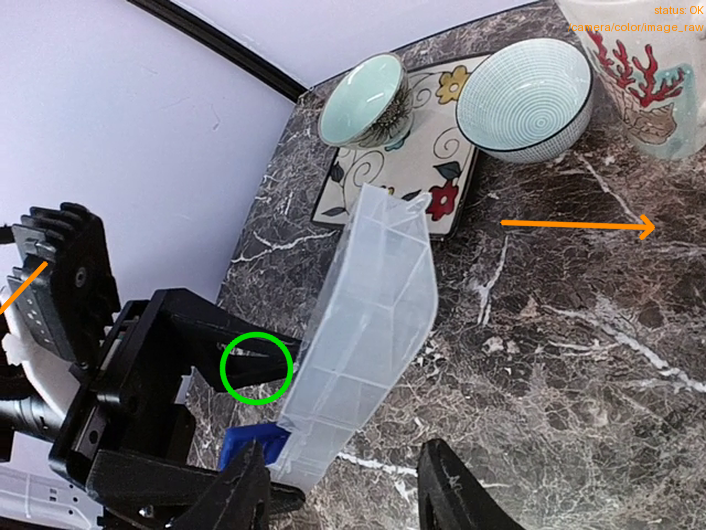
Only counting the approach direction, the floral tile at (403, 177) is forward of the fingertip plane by 308 mm.
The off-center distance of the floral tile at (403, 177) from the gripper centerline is 59 mm to the right.
